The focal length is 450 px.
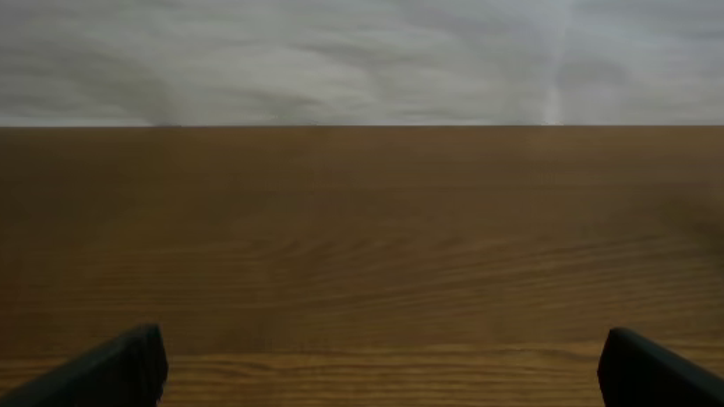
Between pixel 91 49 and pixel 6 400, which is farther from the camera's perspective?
pixel 91 49

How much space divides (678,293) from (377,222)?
0.849 feet

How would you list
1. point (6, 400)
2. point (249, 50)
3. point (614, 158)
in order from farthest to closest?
point (249, 50)
point (614, 158)
point (6, 400)

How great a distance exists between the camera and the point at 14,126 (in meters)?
0.644

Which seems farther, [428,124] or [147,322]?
[428,124]

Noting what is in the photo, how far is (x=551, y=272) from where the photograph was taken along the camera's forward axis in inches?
14.77

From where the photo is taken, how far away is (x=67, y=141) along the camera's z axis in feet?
1.971

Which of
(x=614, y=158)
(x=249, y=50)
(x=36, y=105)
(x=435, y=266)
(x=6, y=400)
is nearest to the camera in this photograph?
(x=6, y=400)

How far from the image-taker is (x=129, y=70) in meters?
0.601

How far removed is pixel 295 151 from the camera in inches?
22.58

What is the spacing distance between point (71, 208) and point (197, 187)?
0.122 meters

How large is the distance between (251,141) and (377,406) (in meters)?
0.412

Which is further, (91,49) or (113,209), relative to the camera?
(91,49)

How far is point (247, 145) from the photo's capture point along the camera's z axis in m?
0.586

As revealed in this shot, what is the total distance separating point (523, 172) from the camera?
20.55 inches

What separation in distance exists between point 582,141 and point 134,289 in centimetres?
54.9

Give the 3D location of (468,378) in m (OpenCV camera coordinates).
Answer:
(0.068, 0.112, 0.292)

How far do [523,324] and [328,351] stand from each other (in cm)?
14.2

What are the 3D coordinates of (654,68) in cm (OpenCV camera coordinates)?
(40.1, -18.4, 59.5)

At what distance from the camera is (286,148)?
1.909 ft

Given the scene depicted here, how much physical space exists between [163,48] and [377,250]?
1.335ft

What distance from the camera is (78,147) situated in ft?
1.930

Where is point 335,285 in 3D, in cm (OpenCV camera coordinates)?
(-2.1, 6.5, 36.7)
